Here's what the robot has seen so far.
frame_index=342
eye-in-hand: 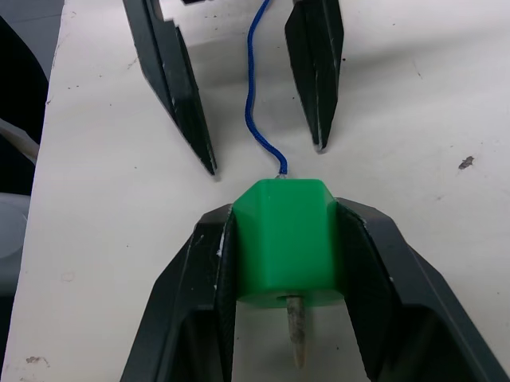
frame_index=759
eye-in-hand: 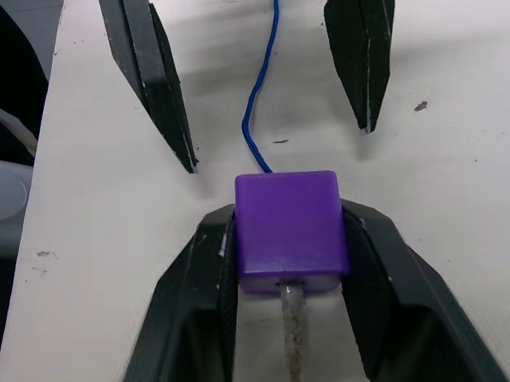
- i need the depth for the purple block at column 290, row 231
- Approximately 8.1 centimetres
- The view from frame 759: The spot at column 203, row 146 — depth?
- Approximately 12.7 centimetres
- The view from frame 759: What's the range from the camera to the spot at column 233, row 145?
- Approximately 12.6 centimetres
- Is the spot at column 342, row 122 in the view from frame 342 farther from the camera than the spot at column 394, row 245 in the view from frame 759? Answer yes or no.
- Yes
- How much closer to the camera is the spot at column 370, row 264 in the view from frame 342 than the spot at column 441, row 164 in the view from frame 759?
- 5.0 centimetres
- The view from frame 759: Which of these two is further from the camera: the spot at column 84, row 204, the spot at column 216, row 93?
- The spot at column 216, row 93
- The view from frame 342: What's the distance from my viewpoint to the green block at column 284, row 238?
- Approximately 7.5 centimetres
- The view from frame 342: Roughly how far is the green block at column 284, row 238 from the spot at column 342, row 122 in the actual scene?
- Approximately 7.0 centimetres
